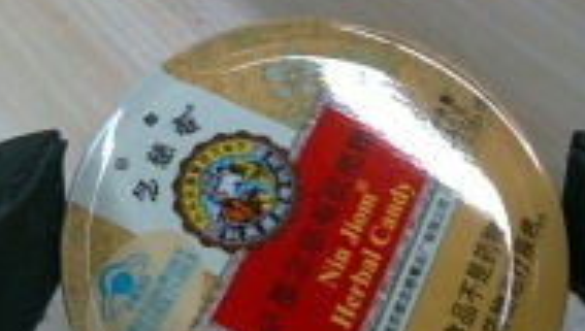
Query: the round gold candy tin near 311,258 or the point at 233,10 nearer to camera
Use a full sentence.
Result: Out of the round gold candy tin near 311,258 and the point at 233,10, closest to the camera is the round gold candy tin near 311,258.
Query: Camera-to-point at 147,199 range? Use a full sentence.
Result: The distance between the lens and the point at 147,199 is 3.7 inches.
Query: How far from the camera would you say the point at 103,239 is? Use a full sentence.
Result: The camera sees the point at 103,239 at a depth of 3.2 inches.
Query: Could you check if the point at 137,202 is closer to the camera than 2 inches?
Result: no
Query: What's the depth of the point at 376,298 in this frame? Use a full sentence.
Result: Relative to the camera, the point at 376,298 sits at a depth of 3.5 inches.
